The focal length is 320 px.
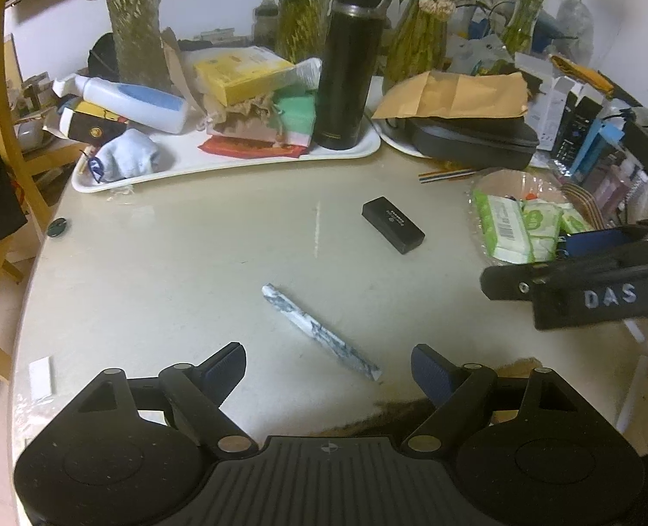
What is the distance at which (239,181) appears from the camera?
361 mm

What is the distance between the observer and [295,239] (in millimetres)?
315

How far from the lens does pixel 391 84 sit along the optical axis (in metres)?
0.522

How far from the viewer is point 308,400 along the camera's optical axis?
0.222 meters

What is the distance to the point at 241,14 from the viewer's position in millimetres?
674

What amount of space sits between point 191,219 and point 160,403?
0.266 m

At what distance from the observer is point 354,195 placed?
36.5cm

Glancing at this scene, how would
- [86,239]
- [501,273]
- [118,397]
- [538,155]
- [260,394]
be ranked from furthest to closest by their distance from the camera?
[538,155]
[86,239]
[260,394]
[501,273]
[118,397]

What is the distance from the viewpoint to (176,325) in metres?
0.246

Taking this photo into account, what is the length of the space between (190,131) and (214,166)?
11.7 centimetres

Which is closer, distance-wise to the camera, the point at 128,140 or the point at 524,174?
the point at 128,140

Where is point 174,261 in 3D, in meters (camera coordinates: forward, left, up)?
(0.284, 0.143, 0.003)

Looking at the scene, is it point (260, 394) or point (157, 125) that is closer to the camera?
point (260, 394)

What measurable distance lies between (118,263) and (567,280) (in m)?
0.345

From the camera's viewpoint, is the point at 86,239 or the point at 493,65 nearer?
the point at 86,239

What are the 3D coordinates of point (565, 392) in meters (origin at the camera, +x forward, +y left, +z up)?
(0.069, -0.071, -0.037)

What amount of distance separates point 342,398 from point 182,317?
147 millimetres

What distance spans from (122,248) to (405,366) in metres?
0.296

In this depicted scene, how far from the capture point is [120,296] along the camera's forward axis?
0.833 feet

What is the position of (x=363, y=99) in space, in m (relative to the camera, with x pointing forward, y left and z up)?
(0.371, -0.050, 0.210)

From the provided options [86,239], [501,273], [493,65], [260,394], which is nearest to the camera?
[501,273]

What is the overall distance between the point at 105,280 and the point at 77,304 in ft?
0.126

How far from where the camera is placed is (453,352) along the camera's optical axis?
0.257 meters
